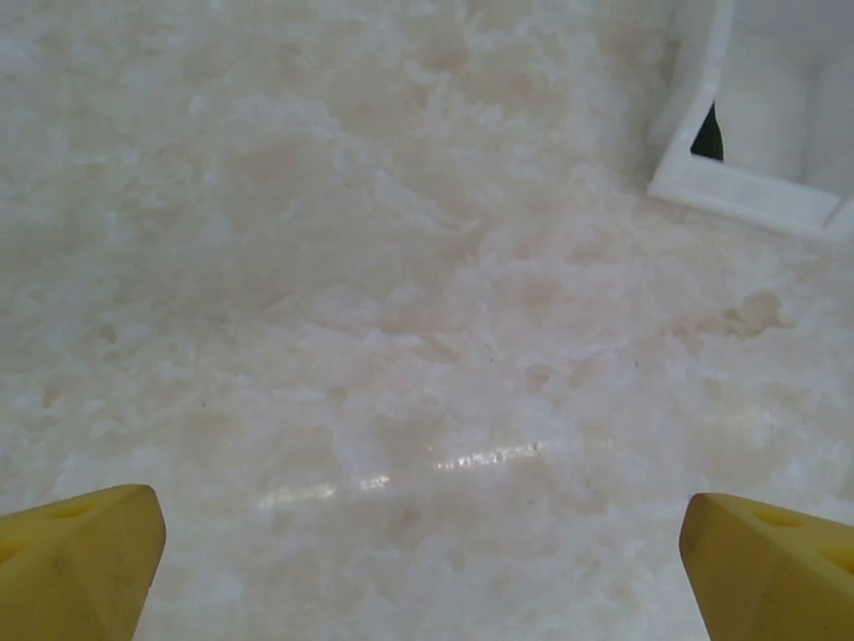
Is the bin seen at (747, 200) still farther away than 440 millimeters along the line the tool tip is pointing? no
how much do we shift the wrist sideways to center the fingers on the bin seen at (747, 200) 198 millimeters right
